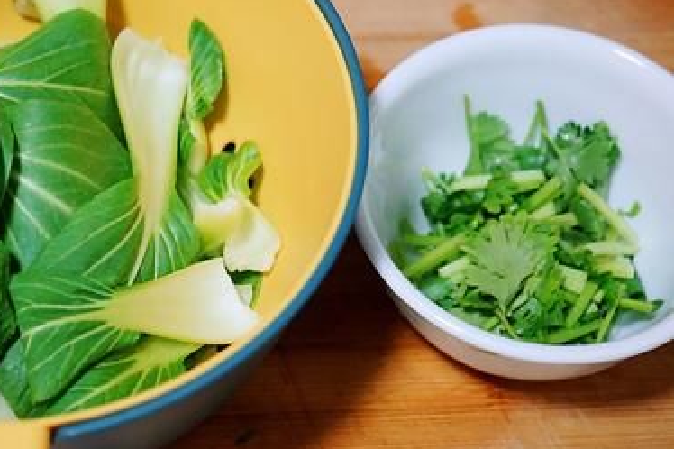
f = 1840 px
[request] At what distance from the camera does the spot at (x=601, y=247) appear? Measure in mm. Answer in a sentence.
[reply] The image puts the spot at (x=601, y=247) at a depth of 674 millimeters.
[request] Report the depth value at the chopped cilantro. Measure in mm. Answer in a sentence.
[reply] From where the picture was taken, the chopped cilantro is about 656 millimeters away.
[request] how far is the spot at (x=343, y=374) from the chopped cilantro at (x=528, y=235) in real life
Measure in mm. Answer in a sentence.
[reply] In the real scene, the chopped cilantro at (x=528, y=235) and the spot at (x=343, y=374) are separated by 83 millimeters, point to point.
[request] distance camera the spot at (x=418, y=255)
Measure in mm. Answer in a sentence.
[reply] The spot at (x=418, y=255) lies at roughly 675 millimeters from the camera.
